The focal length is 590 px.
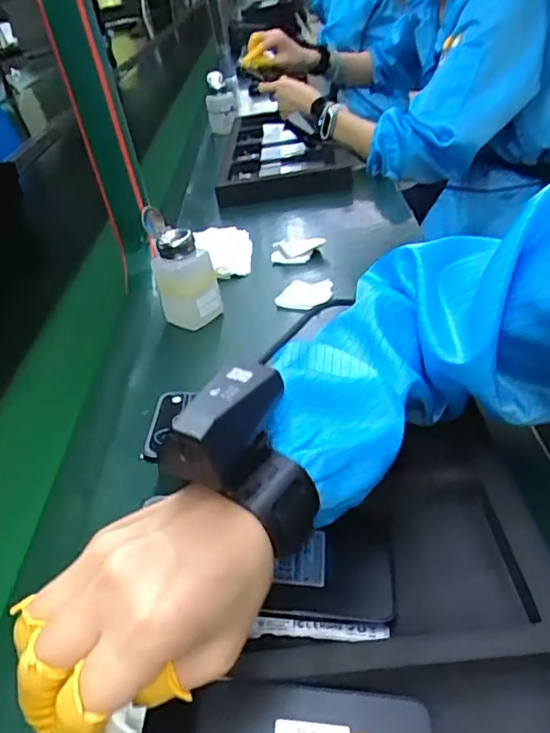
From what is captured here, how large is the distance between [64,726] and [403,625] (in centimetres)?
17.9

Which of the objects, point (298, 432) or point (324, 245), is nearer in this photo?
point (298, 432)

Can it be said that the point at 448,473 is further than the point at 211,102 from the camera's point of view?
No

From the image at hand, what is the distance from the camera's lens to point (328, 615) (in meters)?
0.332

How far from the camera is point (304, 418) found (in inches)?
11.95

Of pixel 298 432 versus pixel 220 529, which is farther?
pixel 298 432

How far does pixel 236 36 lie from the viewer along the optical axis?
1.913m

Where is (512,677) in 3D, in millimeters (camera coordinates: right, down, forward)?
(118, 156, 294)

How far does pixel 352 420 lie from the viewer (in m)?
0.306

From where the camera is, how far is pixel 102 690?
8.44 inches

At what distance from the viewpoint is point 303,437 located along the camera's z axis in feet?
0.985

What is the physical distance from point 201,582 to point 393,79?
1.107m

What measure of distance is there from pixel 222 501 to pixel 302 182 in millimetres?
741

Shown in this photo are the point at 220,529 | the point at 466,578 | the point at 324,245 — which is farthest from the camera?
the point at 324,245

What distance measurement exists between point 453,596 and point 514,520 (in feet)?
0.227

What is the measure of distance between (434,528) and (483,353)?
117 millimetres

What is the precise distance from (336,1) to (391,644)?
166.3 cm

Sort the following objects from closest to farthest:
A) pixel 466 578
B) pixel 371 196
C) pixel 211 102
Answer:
pixel 466 578
pixel 371 196
pixel 211 102

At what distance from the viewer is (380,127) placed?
86.0cm

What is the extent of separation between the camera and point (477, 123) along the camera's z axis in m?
0.824

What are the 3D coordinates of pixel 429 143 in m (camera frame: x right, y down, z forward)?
(0.224, -0.324, 0.853)

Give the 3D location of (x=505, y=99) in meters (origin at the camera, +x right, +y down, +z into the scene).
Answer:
(0.320, -0.371, 0.816)

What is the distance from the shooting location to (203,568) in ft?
0.785
